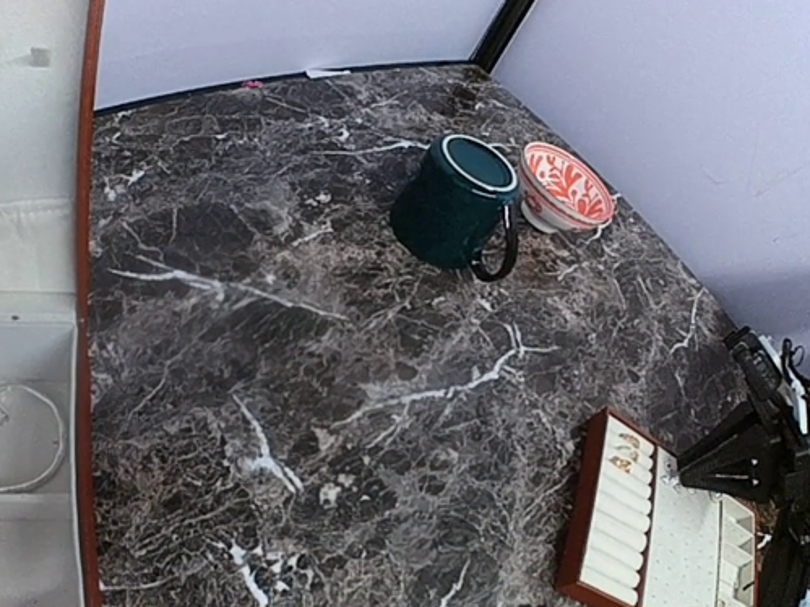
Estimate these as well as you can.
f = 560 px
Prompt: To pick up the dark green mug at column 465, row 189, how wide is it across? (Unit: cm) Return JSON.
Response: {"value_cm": 9.5}

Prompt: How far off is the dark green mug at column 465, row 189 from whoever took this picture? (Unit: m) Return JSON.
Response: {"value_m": 0.406}

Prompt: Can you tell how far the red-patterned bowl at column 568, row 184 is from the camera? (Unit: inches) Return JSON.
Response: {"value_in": 22.6}

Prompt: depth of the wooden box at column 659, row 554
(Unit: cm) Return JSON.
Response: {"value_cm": 35.1}

